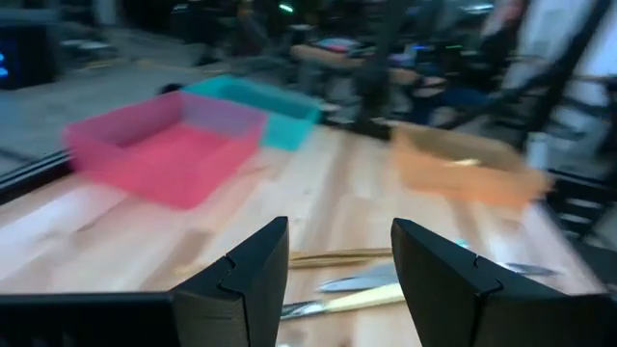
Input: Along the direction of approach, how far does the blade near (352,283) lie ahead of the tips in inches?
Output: About 6.8 inches.
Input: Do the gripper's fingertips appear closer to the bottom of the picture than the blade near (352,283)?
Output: No.
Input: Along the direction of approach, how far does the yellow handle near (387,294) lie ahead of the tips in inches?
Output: About 6.2 inches.
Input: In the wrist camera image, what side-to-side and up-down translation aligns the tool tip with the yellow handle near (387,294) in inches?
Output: 2.6 inches to the right; 6.4 inches down.
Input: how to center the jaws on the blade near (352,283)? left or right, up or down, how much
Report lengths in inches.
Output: 1.3 inches to the right; 6.4 inches down.
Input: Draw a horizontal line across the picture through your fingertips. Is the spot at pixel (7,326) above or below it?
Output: Below.
